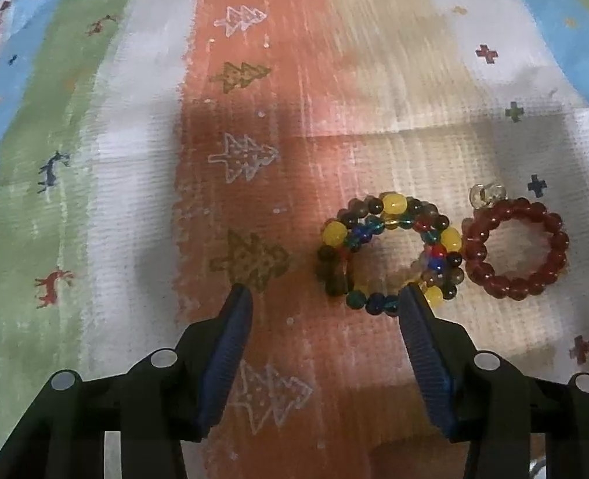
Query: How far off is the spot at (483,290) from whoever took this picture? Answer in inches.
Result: 7.2
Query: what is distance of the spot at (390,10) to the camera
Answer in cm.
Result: 24.3
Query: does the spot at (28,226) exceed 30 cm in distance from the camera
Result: no
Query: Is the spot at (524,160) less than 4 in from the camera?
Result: no
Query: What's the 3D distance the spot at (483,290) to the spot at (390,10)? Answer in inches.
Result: 9.0
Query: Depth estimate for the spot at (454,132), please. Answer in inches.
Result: 8.2
